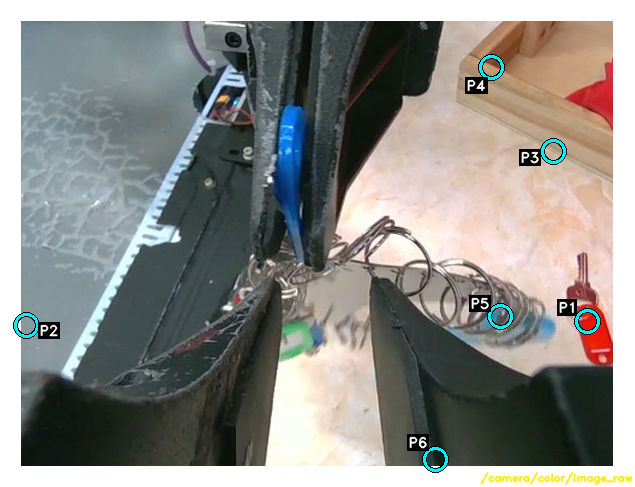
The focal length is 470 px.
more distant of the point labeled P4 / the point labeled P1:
the point labeled P4
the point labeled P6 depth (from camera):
2.8 inches
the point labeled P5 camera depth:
14.8 inches
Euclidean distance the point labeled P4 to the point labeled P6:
17.3 inches
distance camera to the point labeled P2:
17.0 inches
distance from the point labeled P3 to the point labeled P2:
20.2 inches
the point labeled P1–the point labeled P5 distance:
2.6 inches
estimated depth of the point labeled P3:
17.3 inches
